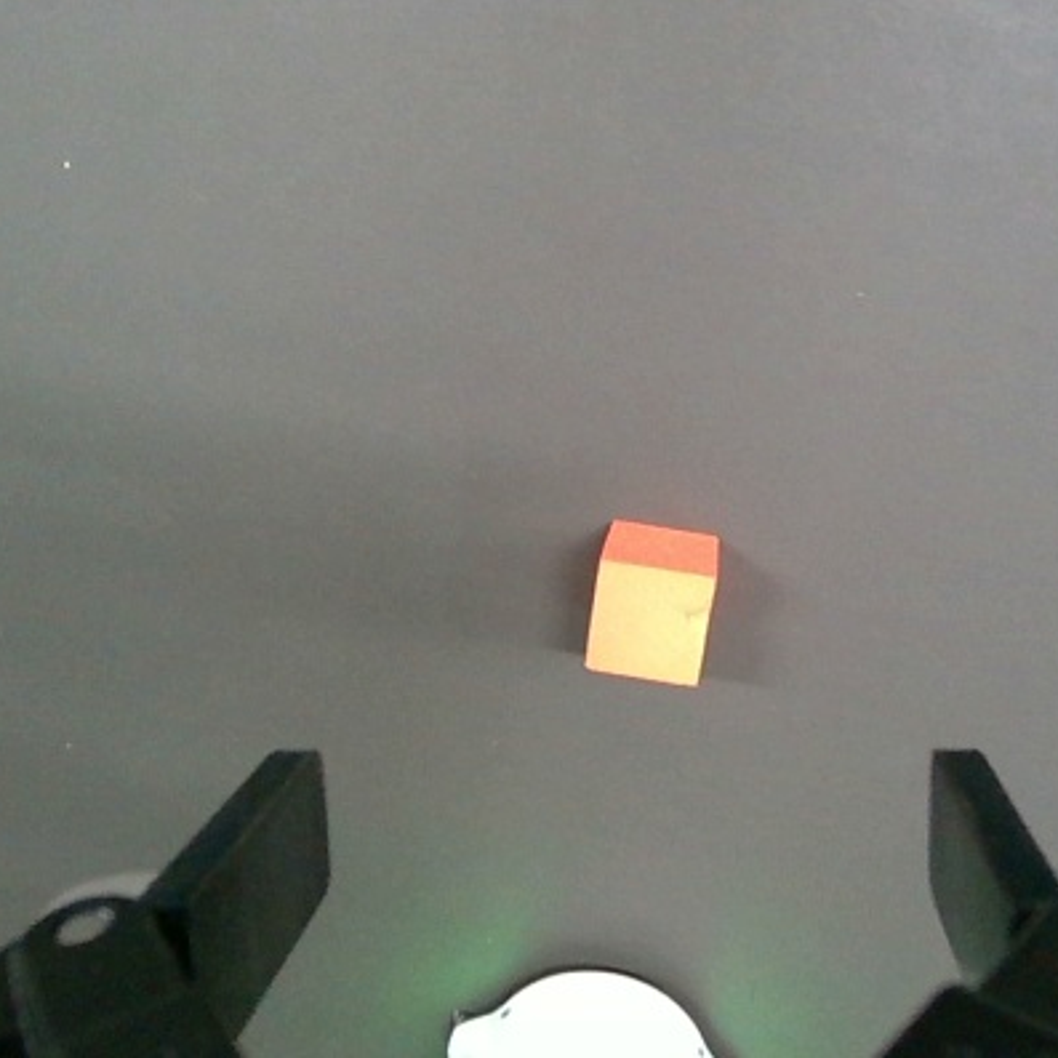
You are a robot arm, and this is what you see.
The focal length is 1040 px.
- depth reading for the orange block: 20.6 inches.
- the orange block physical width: 2.3 inches.
